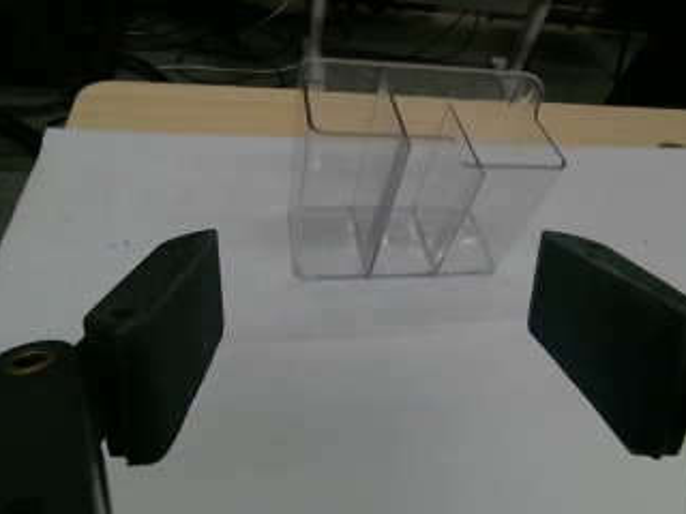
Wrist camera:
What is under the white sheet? A light wooden tabletop.
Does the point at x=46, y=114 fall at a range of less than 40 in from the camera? Nope.
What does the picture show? A clear plastic organizer with several compartments stands on a white sheet on a table, between the two dark jaws of a gripper.
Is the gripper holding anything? No, its jaws are empty.
